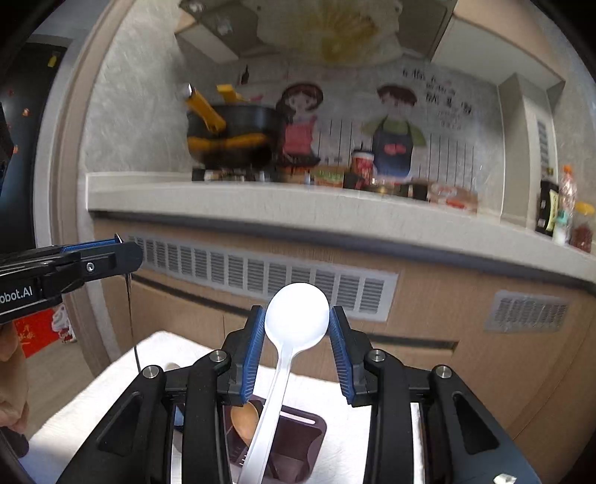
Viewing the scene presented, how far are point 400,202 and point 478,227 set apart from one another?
126mm

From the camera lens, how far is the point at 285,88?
2.627 feet

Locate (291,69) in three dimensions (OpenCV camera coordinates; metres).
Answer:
(-0.025, -0.805, 0.771)

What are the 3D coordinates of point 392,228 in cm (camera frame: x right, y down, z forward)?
(12.6, -3.2, 28.1)

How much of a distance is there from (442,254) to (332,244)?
0.556 feet

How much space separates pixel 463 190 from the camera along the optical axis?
28.21 inches

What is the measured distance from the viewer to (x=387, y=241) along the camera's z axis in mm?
310

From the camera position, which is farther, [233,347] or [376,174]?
[376,174]

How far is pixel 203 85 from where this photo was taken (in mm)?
811

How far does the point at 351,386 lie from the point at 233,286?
0.35m

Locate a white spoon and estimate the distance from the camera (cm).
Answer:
(297, 317), 12.0 cm

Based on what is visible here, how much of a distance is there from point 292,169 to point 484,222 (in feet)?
2.49

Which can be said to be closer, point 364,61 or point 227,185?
point 227,185

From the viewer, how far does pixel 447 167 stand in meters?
0.72

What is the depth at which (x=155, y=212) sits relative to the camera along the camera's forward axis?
0.38m

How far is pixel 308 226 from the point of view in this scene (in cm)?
31.0

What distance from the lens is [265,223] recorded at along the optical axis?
0.33 metres
